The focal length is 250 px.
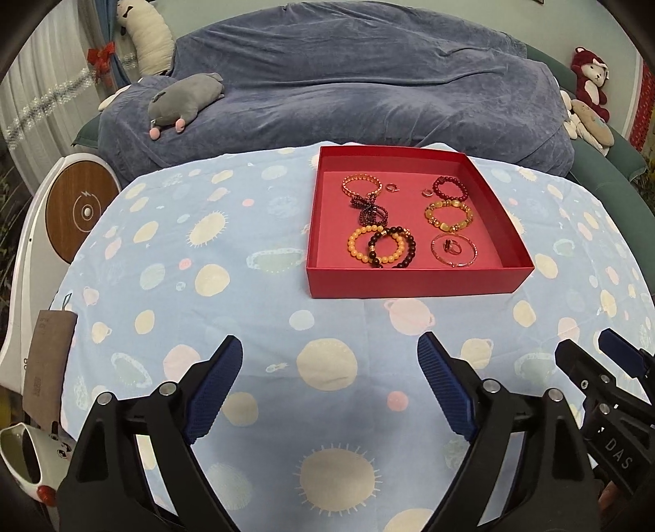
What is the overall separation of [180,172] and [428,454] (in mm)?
611

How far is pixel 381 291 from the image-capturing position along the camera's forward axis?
236mm

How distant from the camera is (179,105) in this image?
72.8 cm

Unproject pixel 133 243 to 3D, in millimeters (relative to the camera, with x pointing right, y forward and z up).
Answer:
(-325, 327, 38)

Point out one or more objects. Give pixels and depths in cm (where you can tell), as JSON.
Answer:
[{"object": "thin bangle", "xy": [455, 250]}, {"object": "white mug", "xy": [25, 463]}, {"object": "wooden disc", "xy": [80, 211]}, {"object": "red tray", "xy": [409, 282], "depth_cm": 22.5}, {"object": "red bead bracelet", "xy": [450, 187]}, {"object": "amber bracelet", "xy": [448, 215]}]

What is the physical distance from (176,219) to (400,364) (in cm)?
37.8

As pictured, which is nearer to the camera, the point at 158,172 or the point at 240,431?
the point at 240,431

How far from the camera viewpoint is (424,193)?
13.63 inches

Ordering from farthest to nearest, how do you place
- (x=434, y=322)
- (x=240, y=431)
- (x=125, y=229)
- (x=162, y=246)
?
(x=125, y=229), (x=162, y=246), (x=434, y=322), (x=240, y=431)

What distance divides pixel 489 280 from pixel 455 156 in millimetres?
238

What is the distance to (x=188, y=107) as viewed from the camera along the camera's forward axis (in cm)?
75.1

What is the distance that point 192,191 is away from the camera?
0.395m

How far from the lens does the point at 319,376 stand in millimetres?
206

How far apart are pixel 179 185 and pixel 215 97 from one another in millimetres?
845

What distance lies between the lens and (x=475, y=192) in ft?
1.065

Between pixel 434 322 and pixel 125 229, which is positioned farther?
pixel 125 229

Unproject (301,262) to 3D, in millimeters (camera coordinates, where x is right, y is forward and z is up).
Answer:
(-30, 284, 5)

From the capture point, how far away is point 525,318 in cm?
21.8
